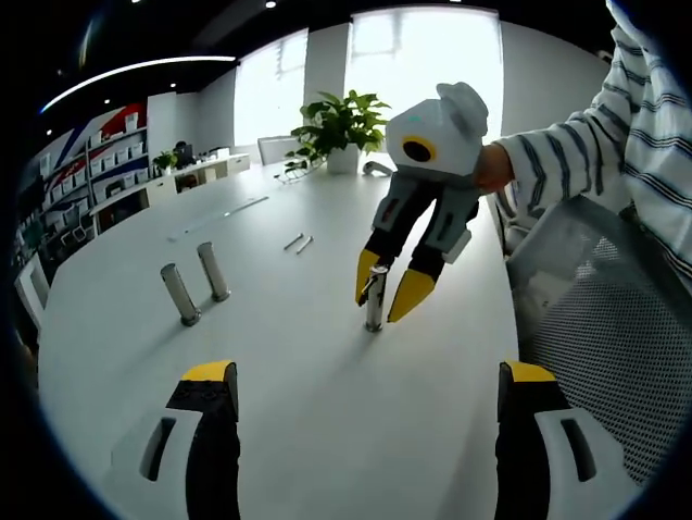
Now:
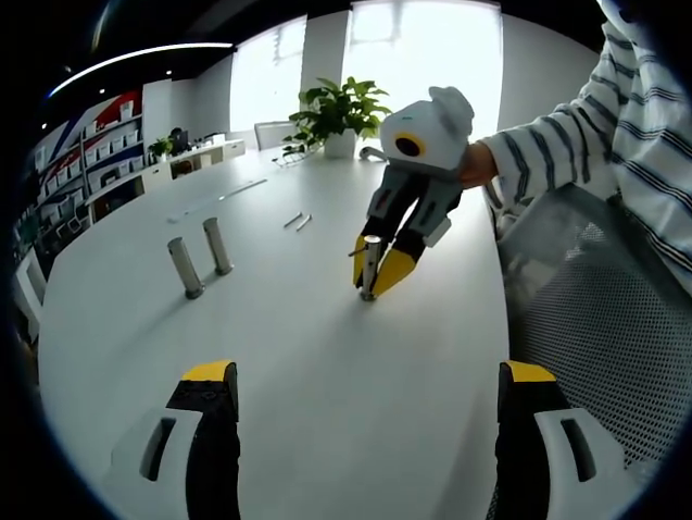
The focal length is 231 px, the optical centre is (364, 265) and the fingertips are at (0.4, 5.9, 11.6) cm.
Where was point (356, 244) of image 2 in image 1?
[359, 260]
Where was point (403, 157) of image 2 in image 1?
[412, 163]
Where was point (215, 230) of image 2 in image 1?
[210, 255]
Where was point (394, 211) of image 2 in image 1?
[402, 223]
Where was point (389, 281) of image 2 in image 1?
[406, 306]
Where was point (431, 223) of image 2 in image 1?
[450, 237]
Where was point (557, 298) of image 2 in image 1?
[569, 318]
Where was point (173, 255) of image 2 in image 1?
[166, 282]
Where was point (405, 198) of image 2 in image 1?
[414, 208]
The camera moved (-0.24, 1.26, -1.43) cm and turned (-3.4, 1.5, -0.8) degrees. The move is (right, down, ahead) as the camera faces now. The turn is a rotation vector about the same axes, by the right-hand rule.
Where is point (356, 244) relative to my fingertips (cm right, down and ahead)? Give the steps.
In image 1: (359, 260)
Lens distortion: small
Corrected for the turn = (359, 260) rotated by (3.4, -1.5, 0.8) degrees = (353, 246)
Parallax in x = 353 − 356 = -3 px, too small to triangulate
Depth by eye ≈ 22.4 cm
Right of the camera = (x − centre x) × depth / focal length = (356 − 364) × 22.4 / 231 = -0.8 cm
Down from the camera = (y − centre y) × depth / focal length = (244 − 265) × 22.4 / 231 = -2.0 cm
From the fingertips = (right, down, depth) − fingertips = (-0.8, -2.0, 22.4) − (0.4, 5.9, 11.6) = (-1.2, -7.9, 10.8) cm
Between the fingers? no
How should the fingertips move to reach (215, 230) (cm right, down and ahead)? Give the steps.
In image 1: (210, 255)
Lens distortion: significant, but it mostly cancels in the depth
Corrected for the turn = (210, 255) rotated by (3.4, -1.5, 0.8) degrees = (201, 239)
Parallax in x = 201 − 215 = -14 px
Pixels from centre = 201 − 364 = -163 px
Depth = (focal length × move right − pixels from centre × move ahead) / parallax = (231 × (-0.24) − (-163) × (-1.43)) / (-14) = (-55.44 − 233.09) / (-14) = -288.53 / (-14) = 20.6 cm
Right of the camera ≈ -15.7 cm
Down from the camera ≈ -3.8 cm
From the fingertips = (right, down, depth) − fingertips = (-15.7, -3.8, 20.6) − (0.4, 5.9, 11.6) = (-16.1, -9.7, 9.0) cm
Between the fingers? no
